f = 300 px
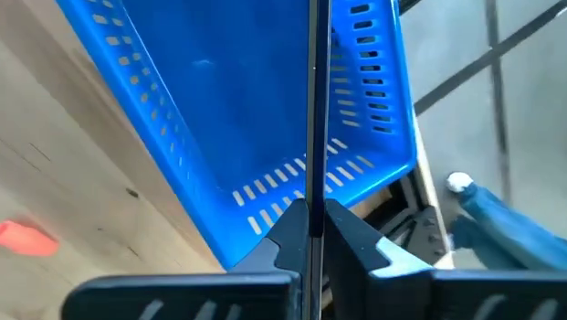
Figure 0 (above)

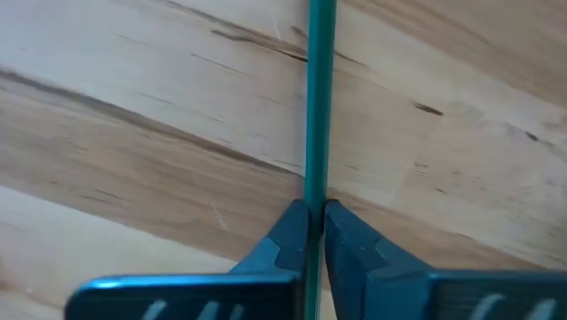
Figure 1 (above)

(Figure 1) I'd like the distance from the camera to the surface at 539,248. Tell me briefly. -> Maybe 109 mm.
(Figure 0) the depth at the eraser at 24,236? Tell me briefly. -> Somewhere near 141 mm.
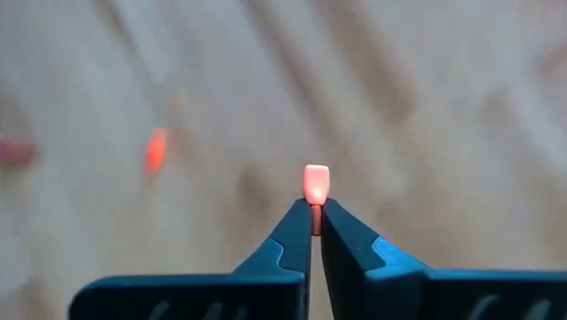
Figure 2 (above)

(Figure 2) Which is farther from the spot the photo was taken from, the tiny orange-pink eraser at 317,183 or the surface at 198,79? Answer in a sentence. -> The surface at 198,79, it's more distant.
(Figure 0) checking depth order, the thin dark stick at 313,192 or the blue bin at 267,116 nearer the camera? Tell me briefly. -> Closer: the thin dark stick
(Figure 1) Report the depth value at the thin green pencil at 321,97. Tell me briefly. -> Estimated at 90 mm.
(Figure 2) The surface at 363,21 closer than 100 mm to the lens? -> No
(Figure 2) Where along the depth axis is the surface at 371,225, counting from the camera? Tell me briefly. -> About 217 mm.
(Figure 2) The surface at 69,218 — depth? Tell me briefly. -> Maybe 206 mm.
